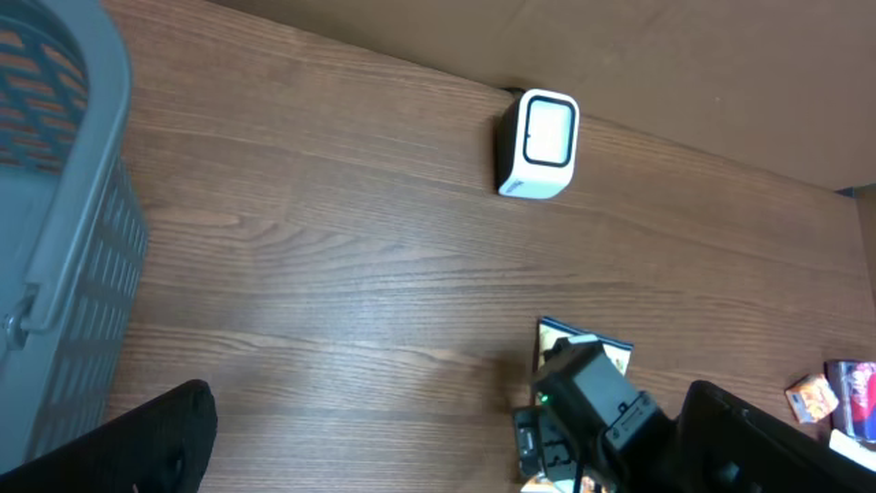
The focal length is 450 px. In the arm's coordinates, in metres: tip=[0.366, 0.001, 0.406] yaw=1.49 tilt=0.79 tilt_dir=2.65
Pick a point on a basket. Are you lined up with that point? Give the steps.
Basket: pixel (71, 214)
Spot straight below the gripper: (290, 368)
Error right in the image ≈ -0.119 m
Error up in the image ≈ 0.070 m
Image right, in the arm's axes = (cos(yaw), sin(yaw)) = (cos(1.49), sin(1.49)) = (0.081, 0.997)
Image up, in the arm's axes = (-sin(yaw), cos(yaw)) = (-0.997, 0.081)
Move = error right × image right + error up × image up = -0.119 × (0.081, 0.997) + 0.070 × (-0.997, 0.081) = (-0.079, -0.113) m
New position = tip + move = (0.366, 0.001) + (-0.079, -0.113) = (0.287, -0.112) m
Length of the move = √((-0.079)² + (-0.113)²) = 0.138 m
Lined up (within 0.02 m)? 0.138 ≥ 0.02, so no
